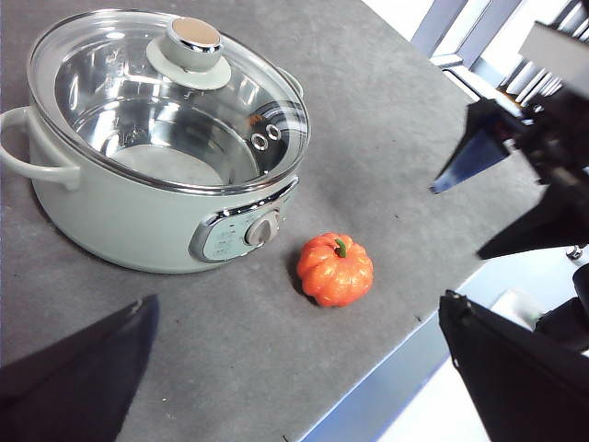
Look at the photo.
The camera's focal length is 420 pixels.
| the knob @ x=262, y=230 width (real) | 3.6 centimetres |
